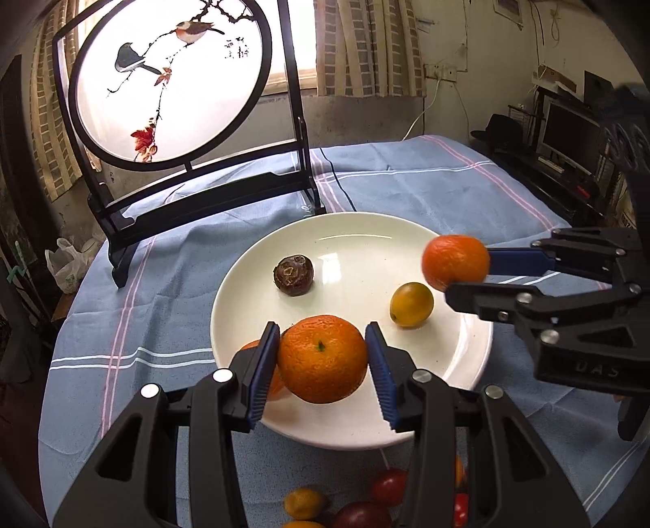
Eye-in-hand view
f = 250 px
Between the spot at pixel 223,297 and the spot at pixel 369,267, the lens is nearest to the spot at pixel 223,297.
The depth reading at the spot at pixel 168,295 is 27 cm.
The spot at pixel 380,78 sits 69 cm from the camera.
